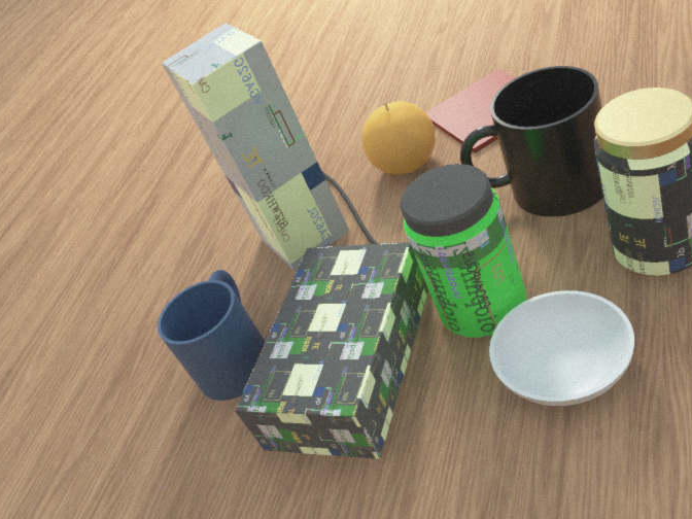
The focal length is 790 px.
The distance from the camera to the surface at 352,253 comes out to sixty-seven centimetres.
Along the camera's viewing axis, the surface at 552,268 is sixty-five centimetres out.
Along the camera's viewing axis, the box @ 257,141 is sixty-eight centimetres out.
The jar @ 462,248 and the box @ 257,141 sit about twenty-three centimetres from each other.
